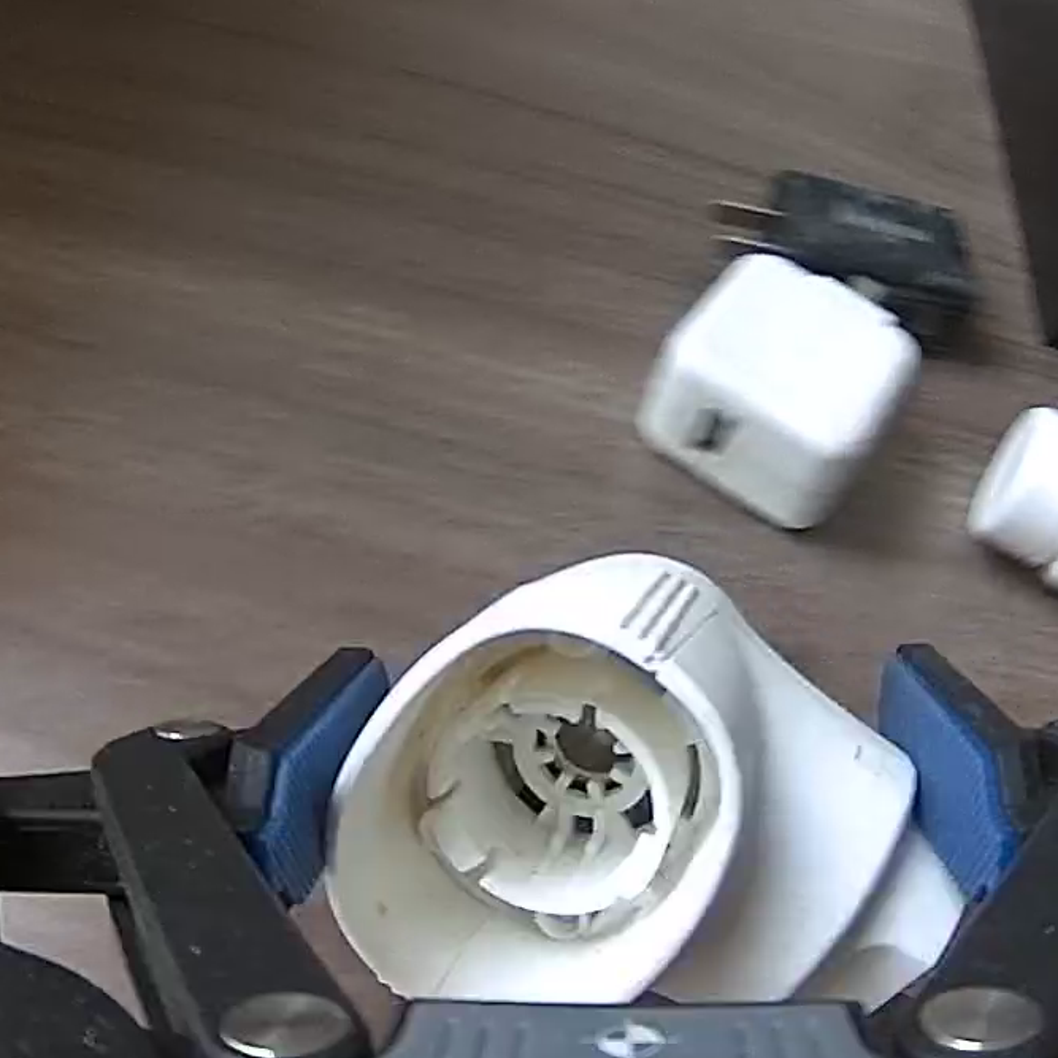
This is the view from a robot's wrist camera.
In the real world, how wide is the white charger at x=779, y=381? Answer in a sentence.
The estimated width of the white charger at x=779, y=381 is 4.2cm.

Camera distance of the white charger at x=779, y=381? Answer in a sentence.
The range from the camera to the white charger at x=779, y=381 is 21.3cm.

